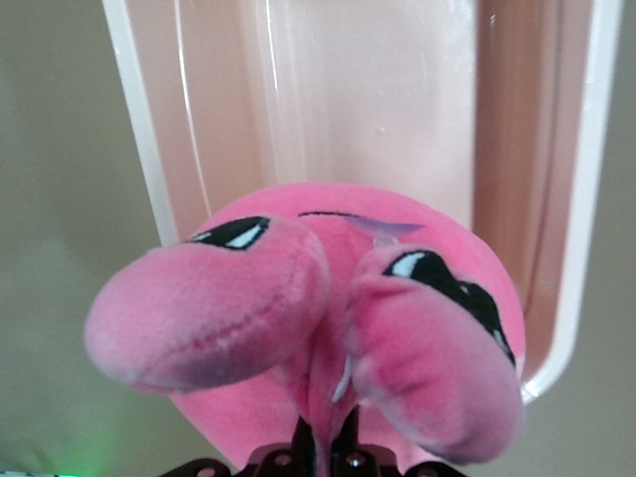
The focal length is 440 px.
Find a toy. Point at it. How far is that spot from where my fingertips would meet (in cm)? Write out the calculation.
Where the fingertips would meet: at (333, 429), depth ≈ 16.4 cm
Toy: at (318, 300), depth ≈ 12.0 cm
Forward = object depth - fingertip depth = 12.0 - 16.4 = -4.4 cm
Right of the fingertips ≈ -0.1 cm
Down from the fingertips ≈ -5.2 cm
Distance = √(forward² + right² + down²) = √((-4.4)² + (-0.1)² + (-5.2)²) = 6.8 cm
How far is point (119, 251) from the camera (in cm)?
42.0
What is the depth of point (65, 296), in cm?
44.7
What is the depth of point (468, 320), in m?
0.116
